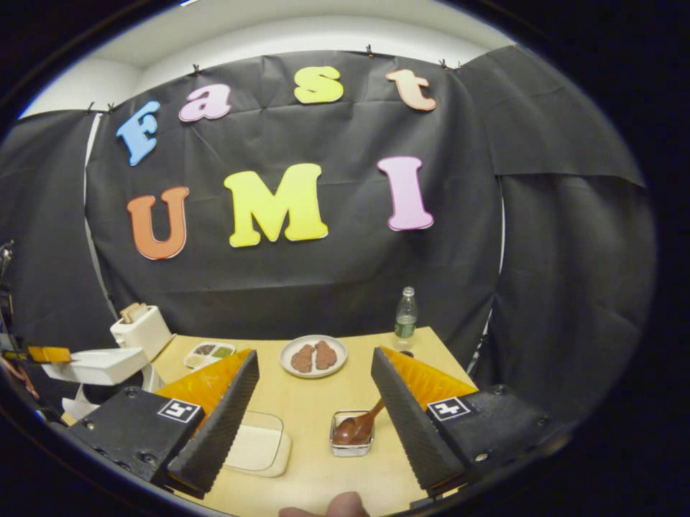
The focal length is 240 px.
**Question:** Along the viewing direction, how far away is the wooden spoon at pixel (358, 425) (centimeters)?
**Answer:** About 29.5cm.

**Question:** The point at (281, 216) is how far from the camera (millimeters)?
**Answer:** About 778mm.

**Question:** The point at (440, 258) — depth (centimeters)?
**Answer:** About 83.9cm.

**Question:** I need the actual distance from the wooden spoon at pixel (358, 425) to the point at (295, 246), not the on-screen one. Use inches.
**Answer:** About 25.6in.

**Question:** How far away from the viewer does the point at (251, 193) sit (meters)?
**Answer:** About 0.751m.

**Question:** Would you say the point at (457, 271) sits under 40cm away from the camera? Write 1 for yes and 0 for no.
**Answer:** 0

